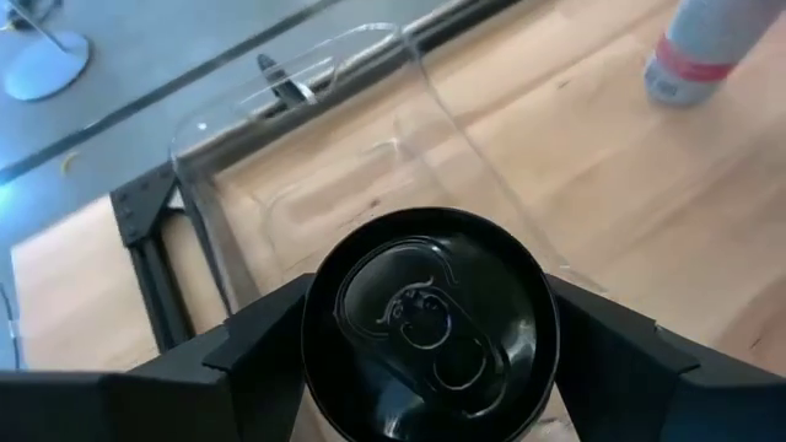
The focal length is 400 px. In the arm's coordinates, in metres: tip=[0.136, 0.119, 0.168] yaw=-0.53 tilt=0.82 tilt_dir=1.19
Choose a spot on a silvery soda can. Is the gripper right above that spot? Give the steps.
Silvery soda can: at (716, 31)
Going straight down, the gripper lands at: (432, 293)
Error right in the picture ~ 0.191 m
Error up in the picture ~ 0.202 m
Picture right, in the arm's axes = (cos(yaw), sin(yaw)) = (cos(-0.53), sin(-0.53)) = (0.863, -0.506)
Picture up, in the arm's axes = (-sin(yaw), cos(yaw)) = (0.506, 0.863)
Move = error right * picture right + error up * picture up = 0.191 * (0.863, -0.506) + 0.202 * (0.506, 0.863) = (0.267, 0.078) m
Goal = tip + move = (0.136, 0.119) + (0.267, 0.078) = (0.403, 0.197) m
Length of the move = sqrt(0.267**2 + 0.078**2) = 0.278 m
Lined up (within 0.02 m)? 0.278 >= 0.02, so no
